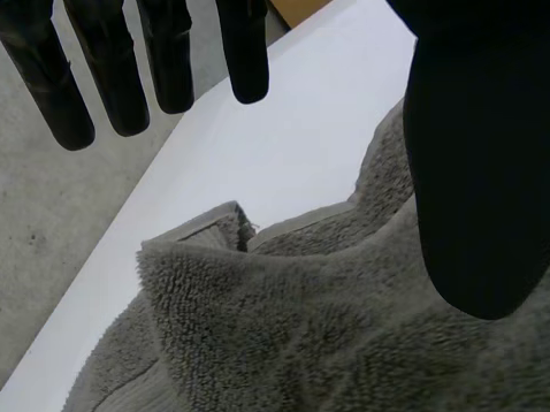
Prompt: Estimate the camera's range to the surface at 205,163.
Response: 55.4 cm

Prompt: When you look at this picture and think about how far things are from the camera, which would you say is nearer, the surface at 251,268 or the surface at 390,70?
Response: the surface at 251,268

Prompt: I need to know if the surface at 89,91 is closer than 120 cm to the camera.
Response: yes

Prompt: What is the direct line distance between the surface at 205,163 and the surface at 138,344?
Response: 33.7 cm

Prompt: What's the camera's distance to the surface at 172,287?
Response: 20.3 cm

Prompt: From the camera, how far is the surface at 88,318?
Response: 47.1 cm

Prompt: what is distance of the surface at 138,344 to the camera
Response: 24.1 cm

